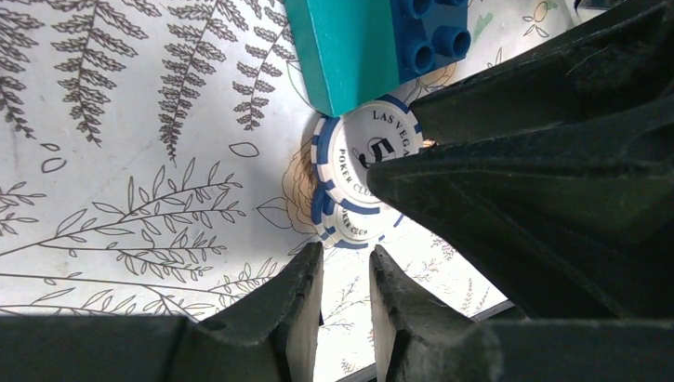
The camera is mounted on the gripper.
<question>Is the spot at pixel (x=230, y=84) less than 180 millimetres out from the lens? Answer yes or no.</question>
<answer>yes</answer>
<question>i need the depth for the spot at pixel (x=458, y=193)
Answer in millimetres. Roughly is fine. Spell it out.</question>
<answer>one hundred two millimetres</answer>
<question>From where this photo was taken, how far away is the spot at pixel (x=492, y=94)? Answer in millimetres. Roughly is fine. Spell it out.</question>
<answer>one hundred seventeen millimetres</answer>
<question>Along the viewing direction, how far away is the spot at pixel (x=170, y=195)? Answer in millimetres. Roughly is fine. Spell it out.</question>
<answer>one hundred twelve millimetres</answer>
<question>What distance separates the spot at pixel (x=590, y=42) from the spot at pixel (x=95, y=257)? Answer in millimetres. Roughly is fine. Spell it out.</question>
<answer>one hundred thirty-eight millimetres</answer>
